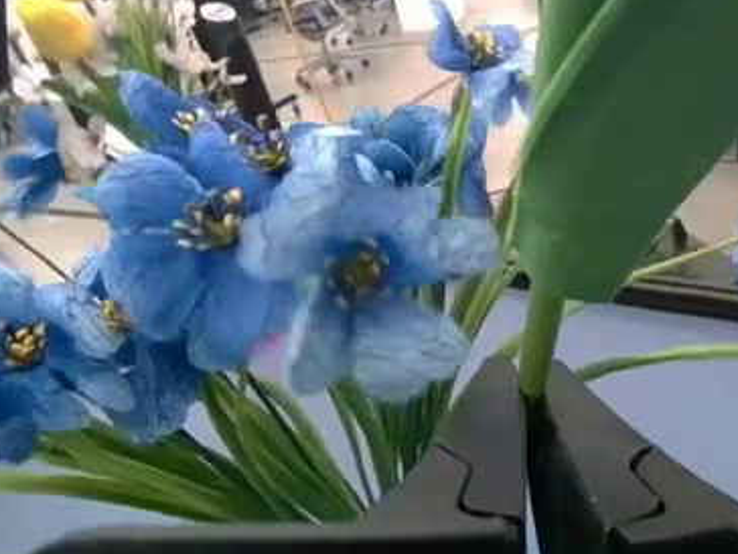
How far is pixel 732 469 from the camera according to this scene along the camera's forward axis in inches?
13.58

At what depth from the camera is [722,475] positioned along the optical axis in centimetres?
34.3

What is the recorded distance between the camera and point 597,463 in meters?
0.07

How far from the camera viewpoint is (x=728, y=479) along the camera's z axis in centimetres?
34.1

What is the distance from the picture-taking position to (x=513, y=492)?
0.207 ft

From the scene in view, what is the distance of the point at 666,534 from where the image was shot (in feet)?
0.17

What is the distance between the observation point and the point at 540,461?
3.31 inches

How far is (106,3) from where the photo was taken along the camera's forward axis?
47.2 cm

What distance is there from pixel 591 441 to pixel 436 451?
18mm

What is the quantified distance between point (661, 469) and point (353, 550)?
44 millimetres

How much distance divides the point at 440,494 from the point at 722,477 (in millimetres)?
351

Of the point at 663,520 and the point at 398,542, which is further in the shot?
the point at 663,520

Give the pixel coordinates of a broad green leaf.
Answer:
(678, 76)

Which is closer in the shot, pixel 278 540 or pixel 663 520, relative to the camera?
pixel 278 540

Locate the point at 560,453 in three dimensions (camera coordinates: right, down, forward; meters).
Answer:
(0.023, 0.021, 0.075)

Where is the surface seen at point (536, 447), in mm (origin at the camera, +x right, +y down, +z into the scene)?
(22, 23, 85)

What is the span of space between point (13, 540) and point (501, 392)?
516 mm
